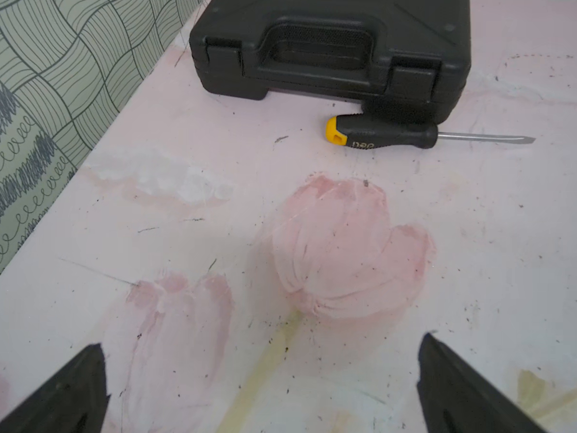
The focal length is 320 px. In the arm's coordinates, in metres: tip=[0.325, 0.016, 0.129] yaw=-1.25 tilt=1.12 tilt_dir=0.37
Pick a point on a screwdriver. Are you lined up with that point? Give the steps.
Screwdriver: at (384, 136)
Spot straight below the gripper: (284, 402)
Offset right in the picture ≈ 0.090 m
Offset up in the picture ≈ 0.165 m
Picture right, in the arm's axes = (cos(yaw), sin(yaw)) = (cos(-1.25), sin(-1.25)) = (0.315, -0.949)
Picture up, in the arm's axes = (-sin(yaw), cos(yaw)) = (0.949, 0.315)
Move = offset right × picture right + offset up × picture up = 0.090 × (0.315, -0.949) + 0.165 × (0.949, 0.315) = (0.185, -0.033) m
Target = tip + move = (0.325, 0.016) + (0.185, -0.033) = (0.510, -0.017) m
Length of the move = √(0.185² + (-0.033)²) = 0.188 m
Lined up (within 0.02 m)? 0.188 ≥ 0.02, so no
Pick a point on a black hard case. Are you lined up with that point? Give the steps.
Black hard case: at (332, 24)
Spot straight below the gripper: (284, 402)
Offset right in the picture ≈ 0.056 m
Offset up in the picture ≈ 0.242 m
Picture right, in the arm's axes = (cos(yaw), sin(yaw)) = (cos(-1.25), sin(-1.25)) = (0.315, -0.949)
Picture up, in the arm's axes = (-sin(yaw), cos(yaw)) = (0.949, 0.315)
Move = offset right × picture right + offset up × picture up = 0.056 × (0.315, -0.949) + 0.242 × (0.949, 0.315) = (0.247, 0.023) m
Target = tip + move = (0.325, 0.016) + (0.247, 0.023) = (0.572, 0.039) m
Length of the move = √(0.247² + 0.023²) = 0.248 m
Lined up (within 0.02 m)? 0.248 ≥ 0.02, so no
